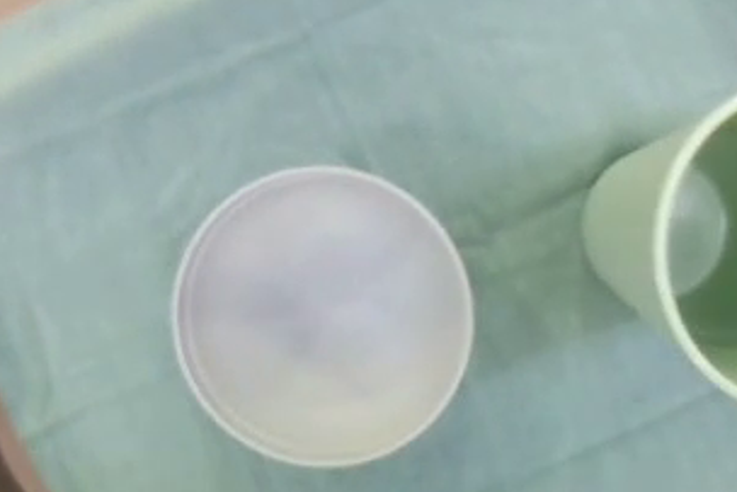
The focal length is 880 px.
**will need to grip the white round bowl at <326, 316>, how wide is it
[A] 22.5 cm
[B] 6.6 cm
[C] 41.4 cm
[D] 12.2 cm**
D

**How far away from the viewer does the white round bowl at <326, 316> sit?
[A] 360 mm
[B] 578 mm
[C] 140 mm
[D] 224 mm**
A

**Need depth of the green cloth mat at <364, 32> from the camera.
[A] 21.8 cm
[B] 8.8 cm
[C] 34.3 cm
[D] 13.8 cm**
C

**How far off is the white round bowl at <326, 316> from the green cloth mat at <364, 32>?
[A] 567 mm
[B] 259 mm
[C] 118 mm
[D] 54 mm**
C

